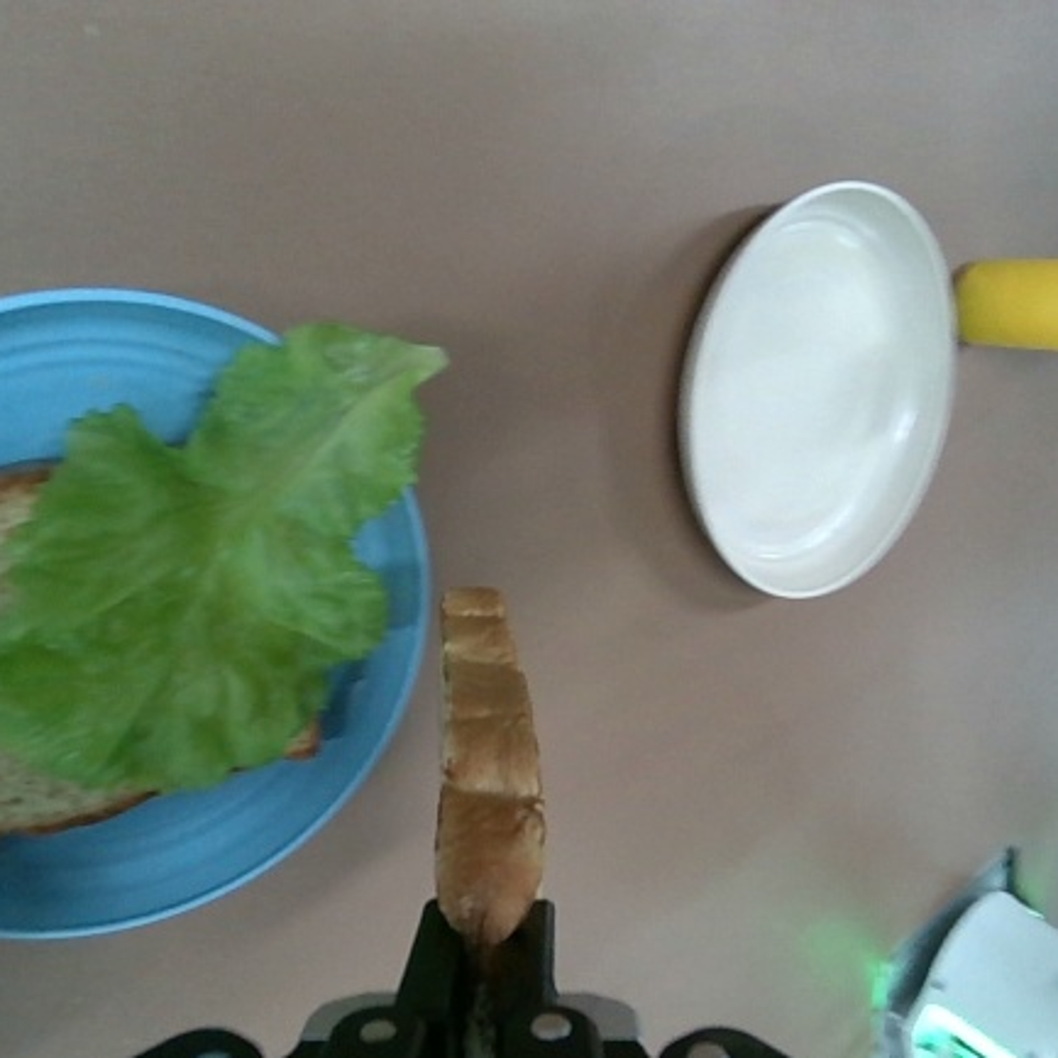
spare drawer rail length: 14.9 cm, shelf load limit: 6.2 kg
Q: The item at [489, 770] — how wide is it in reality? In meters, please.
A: 0.016 m
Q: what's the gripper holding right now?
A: A slice of bread.
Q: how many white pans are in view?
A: There is one white pan.
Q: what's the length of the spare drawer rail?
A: The spare drawer rail is 14.9 cm long.
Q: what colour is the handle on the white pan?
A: The pan's handle is yellow.
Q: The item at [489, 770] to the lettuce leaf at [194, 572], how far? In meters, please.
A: 0.169 m
